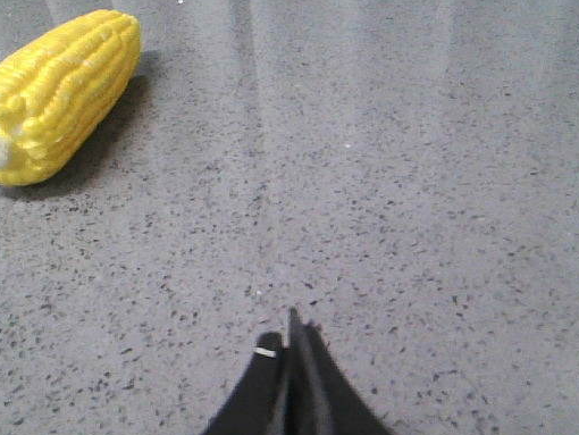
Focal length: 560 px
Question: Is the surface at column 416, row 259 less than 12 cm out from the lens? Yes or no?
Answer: no

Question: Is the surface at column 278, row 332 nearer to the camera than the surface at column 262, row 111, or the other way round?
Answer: the surface at column 278, row 332

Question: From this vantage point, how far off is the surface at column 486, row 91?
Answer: 31.5 cm

